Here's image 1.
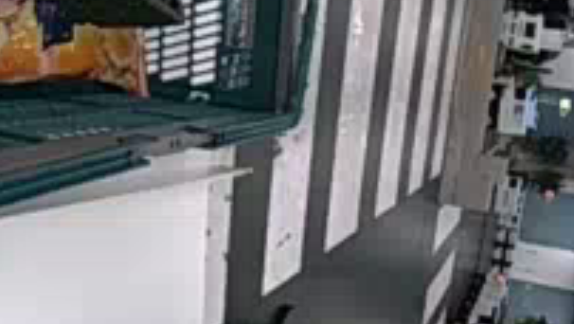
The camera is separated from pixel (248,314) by 2.63 m.
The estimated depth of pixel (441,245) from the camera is 7.14 m.
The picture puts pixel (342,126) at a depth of 3.32 m.
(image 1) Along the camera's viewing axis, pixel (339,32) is 3.07 m out.
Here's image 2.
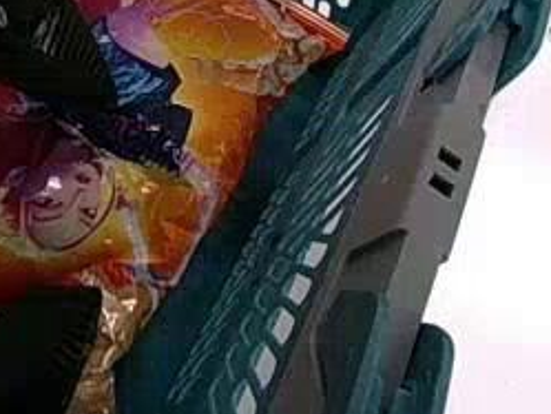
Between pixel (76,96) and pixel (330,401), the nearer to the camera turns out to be pixel (330,401).
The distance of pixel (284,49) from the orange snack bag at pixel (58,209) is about 0.13 m.
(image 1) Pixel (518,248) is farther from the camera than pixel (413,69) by 6.85 m.
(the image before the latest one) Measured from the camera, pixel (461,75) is 6.54 m away.
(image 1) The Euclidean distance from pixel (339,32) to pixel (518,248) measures 9.61 m.
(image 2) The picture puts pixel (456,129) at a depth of 0.11 m.
